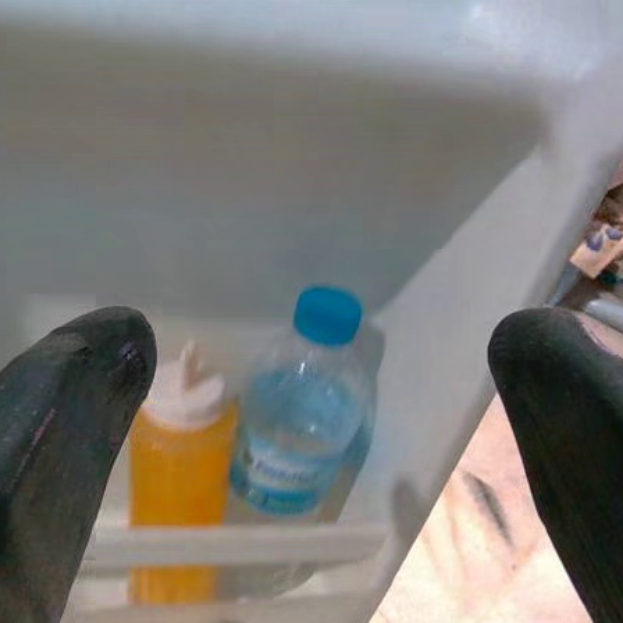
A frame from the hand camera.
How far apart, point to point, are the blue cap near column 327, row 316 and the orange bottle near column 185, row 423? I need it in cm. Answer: 7.8 cm
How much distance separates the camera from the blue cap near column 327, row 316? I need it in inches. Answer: 8.5 in
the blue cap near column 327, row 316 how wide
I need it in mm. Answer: 25 mm
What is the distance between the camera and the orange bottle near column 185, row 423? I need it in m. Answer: 0.239 m
